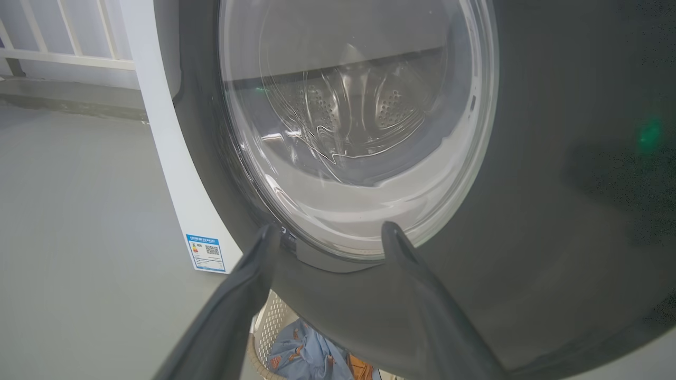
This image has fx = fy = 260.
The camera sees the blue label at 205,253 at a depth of 53.6 centimetres.
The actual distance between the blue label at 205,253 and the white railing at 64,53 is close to 119.1 centimetres.
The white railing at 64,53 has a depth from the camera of 100.3 centimetres.
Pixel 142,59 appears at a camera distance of 33.2 centimetres.
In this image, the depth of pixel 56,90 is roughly 110.2 centimetres.
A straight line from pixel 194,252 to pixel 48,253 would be 38.0 centimetres long.
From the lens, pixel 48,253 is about 57.4 centimetres away.
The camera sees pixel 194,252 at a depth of 53.7 centimetres.
